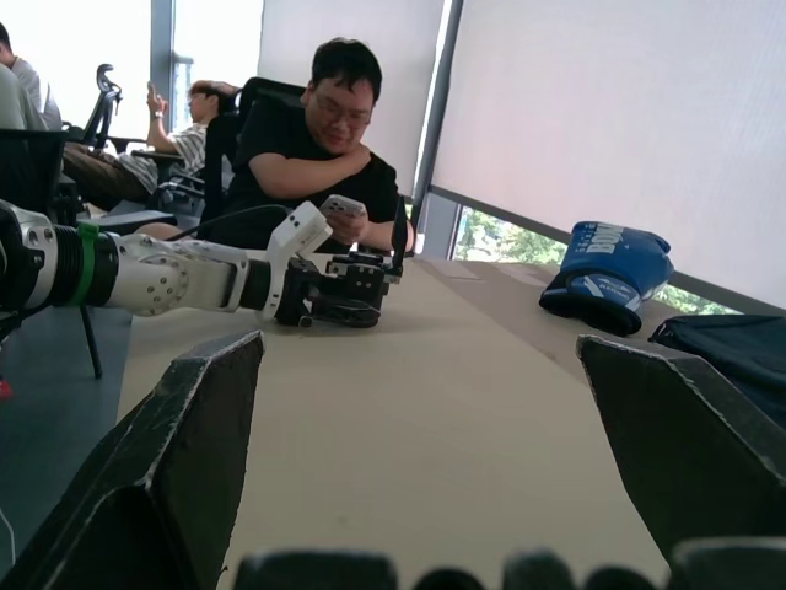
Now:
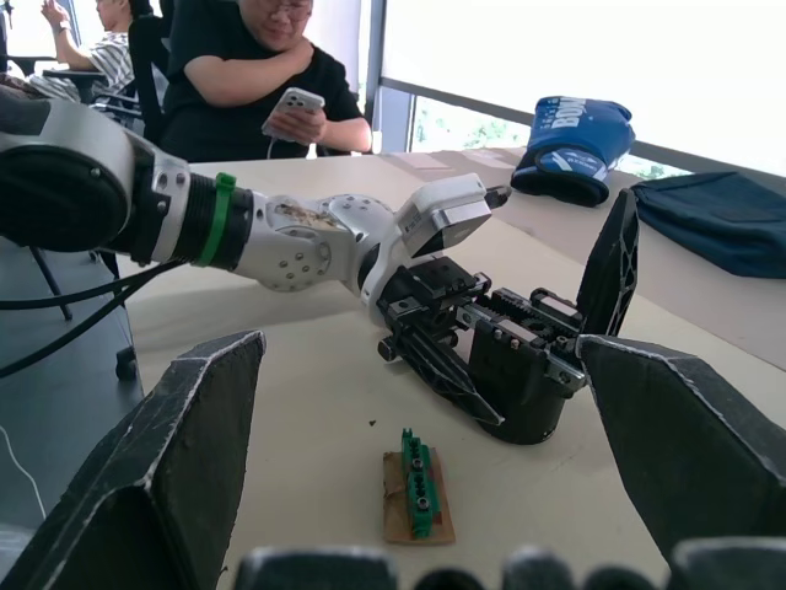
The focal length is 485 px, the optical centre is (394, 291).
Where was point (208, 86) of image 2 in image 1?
[267, 179]
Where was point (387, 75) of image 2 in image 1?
[436, 184]
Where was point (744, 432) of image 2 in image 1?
on the gripper
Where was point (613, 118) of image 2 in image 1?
[650, 249]
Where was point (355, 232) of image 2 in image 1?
moved
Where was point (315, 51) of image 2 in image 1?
[370, 156]
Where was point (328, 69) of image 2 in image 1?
[380, 172]
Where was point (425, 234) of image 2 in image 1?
moved
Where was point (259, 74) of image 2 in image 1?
[316, 173]
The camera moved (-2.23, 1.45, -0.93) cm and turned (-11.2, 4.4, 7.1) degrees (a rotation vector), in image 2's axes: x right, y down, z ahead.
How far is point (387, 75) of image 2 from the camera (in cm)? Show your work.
Match in image 1: (436, 184)
Lens distortion: small
Corrected for the turn = (436, 184) rotated by (11.2, -4.4, -7.1) degrees = (380, 77)
Parallax in x = 380 - 387 = -7 px, too small to triangulate
Depth by eye ≈ 162.4 cm
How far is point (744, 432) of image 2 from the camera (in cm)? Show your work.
Match in image 1: it moves with the camera, so can't triangulate
Depth by eye ≈ 6.2 cm
